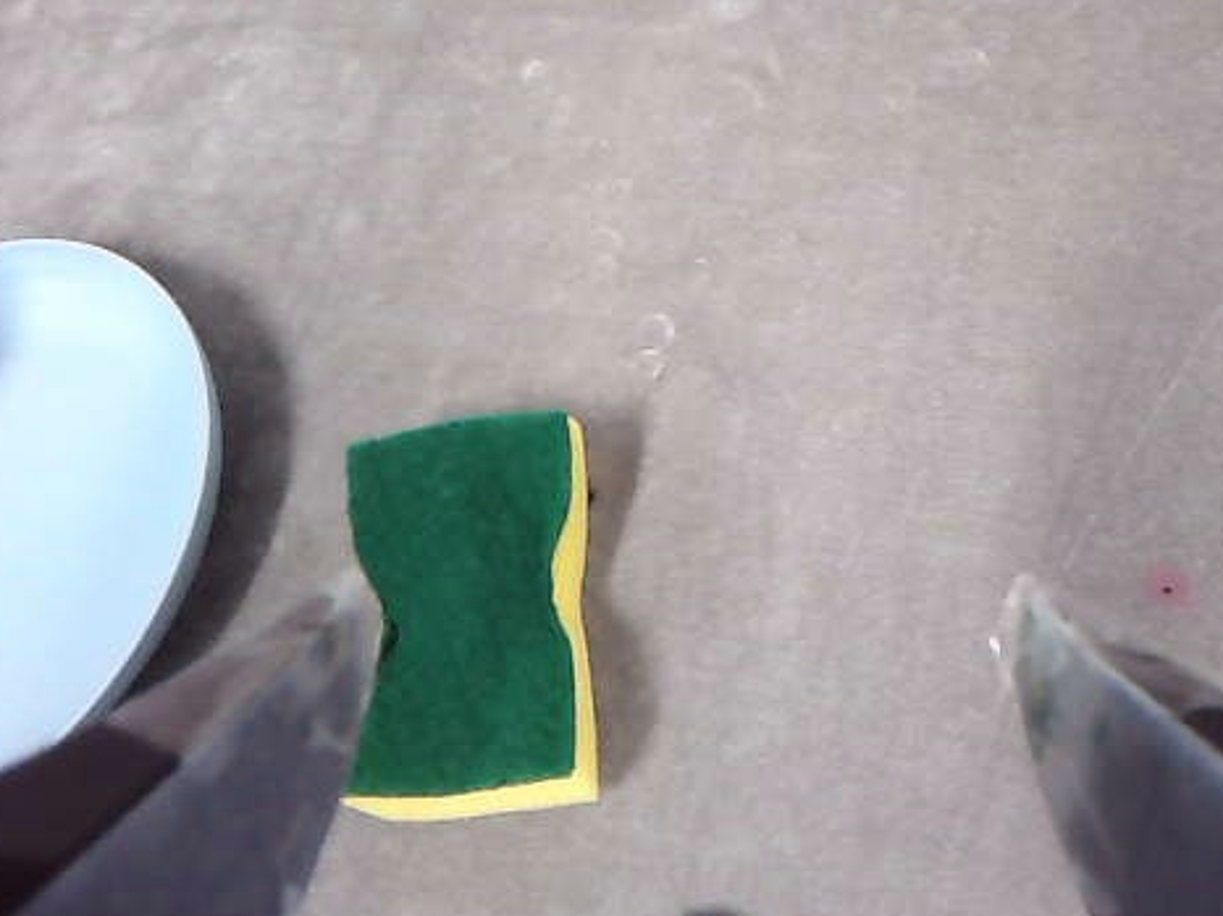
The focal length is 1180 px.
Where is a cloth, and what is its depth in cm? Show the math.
Position in the image: (476, 612)
Edges: (461, 420), (473, 816)
Apparent span = sqrt((473 - 461)**2 + (816 - 420)**2) = 396 px
Real span ~ 10.2 cm
Distance from the camera = focal length * real span / apparent span = 1180 * 10.2 / 396 = 30.4 cm
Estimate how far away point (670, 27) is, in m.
0.418
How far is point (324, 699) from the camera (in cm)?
11.4
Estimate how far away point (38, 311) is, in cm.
42.0
